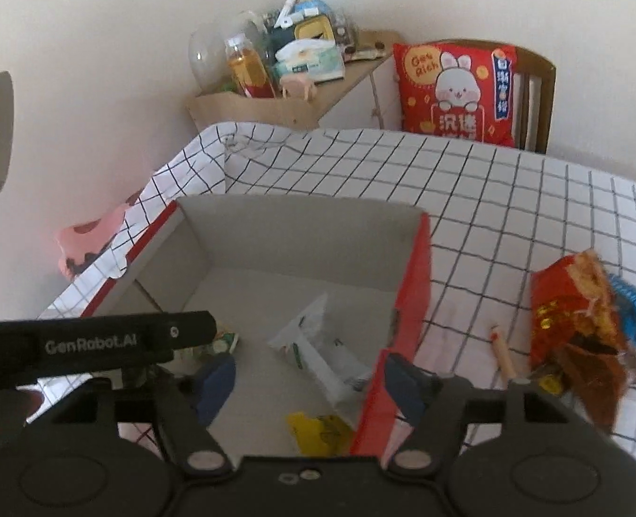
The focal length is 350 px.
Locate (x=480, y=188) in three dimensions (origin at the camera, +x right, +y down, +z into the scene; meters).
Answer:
(0.210, -0.092, 0.413)

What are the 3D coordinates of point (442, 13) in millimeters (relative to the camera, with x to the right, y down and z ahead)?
(368, -732, 806)

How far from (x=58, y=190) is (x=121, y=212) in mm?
147

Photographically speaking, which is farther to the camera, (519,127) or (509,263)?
(519,127)

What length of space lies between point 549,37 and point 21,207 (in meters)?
1.326

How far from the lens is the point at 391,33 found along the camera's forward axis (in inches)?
35.91

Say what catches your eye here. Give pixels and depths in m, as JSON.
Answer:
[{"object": "checked cloth", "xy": [530, 201], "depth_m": 0.375}, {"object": "red crumpled snack bag", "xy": [577, 314], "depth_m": 0.205}, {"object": "red rabbit cushion", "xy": [454, 92], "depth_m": 0.835}]

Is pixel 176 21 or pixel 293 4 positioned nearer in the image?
pixel 176 21

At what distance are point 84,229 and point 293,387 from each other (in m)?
0.552

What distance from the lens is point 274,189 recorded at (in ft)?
1.724

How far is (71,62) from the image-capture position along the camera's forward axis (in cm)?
47.8

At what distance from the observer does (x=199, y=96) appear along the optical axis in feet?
2.338

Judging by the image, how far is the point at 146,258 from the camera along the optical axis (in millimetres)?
337

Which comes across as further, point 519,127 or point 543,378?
point 519,127

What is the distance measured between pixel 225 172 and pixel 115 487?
1.869 ft

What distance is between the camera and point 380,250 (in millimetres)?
306

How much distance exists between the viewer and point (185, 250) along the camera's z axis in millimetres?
390

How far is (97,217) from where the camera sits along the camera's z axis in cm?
62.3
